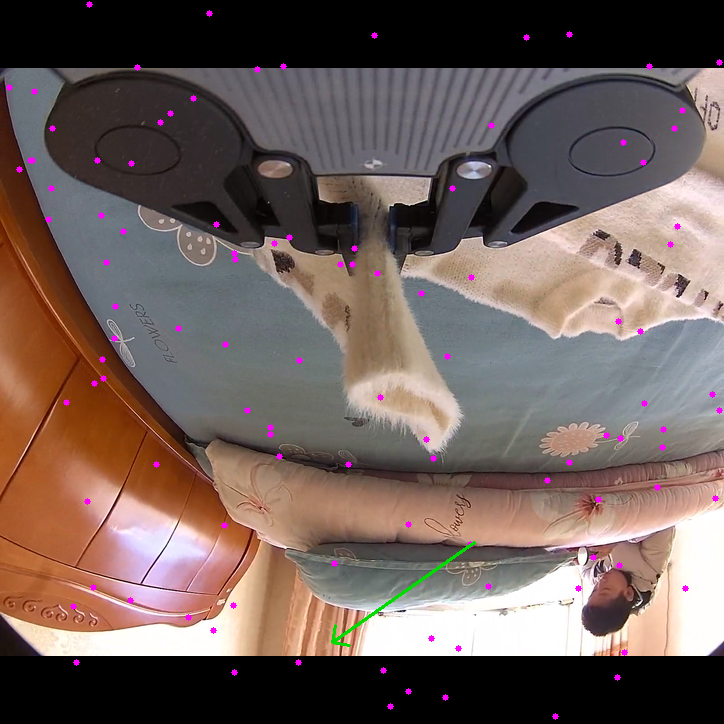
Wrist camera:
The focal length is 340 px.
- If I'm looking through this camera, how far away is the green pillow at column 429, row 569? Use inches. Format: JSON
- {"estimate_in": 24.7}
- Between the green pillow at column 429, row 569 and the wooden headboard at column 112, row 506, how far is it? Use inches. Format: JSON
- {"estimate_in": 27.8}
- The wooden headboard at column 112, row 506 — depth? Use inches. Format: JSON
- {"estimate_in": 19.3}
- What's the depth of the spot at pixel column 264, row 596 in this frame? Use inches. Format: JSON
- {"estimate_in": 62.3}
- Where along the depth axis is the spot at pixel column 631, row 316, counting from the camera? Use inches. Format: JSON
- {"estimate_in": 12.2}
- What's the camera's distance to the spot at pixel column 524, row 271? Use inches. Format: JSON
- {"estimate_in": 11.7}
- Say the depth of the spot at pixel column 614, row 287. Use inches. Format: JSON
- {"estimate_in": 11.2}
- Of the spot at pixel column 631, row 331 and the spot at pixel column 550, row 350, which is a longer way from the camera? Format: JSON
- {"estimate": "spot at pixel column 550, row 350"}
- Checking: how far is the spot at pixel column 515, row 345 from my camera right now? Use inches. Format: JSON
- {"estimate_in": 15.3}
